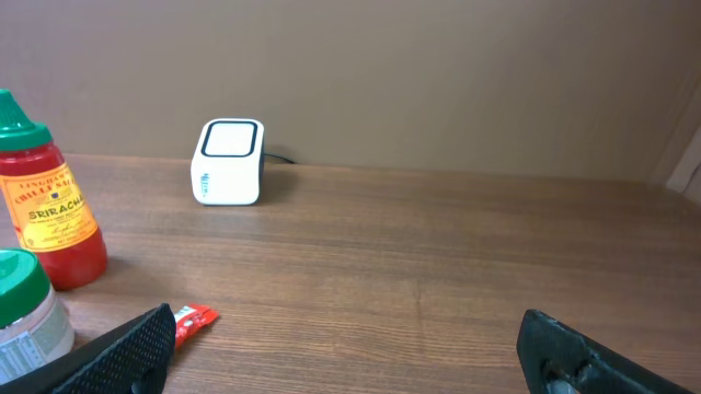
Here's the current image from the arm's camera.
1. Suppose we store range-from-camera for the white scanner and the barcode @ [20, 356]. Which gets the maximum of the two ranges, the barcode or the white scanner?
the white scanner
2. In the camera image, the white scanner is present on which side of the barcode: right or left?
right
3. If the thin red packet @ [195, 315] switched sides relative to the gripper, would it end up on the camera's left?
no
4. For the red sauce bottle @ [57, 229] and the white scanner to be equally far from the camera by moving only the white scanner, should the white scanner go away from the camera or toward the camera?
toward the camera
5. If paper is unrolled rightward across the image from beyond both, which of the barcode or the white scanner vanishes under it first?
the barcode
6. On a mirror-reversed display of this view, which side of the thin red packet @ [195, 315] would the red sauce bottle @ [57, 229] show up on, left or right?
right
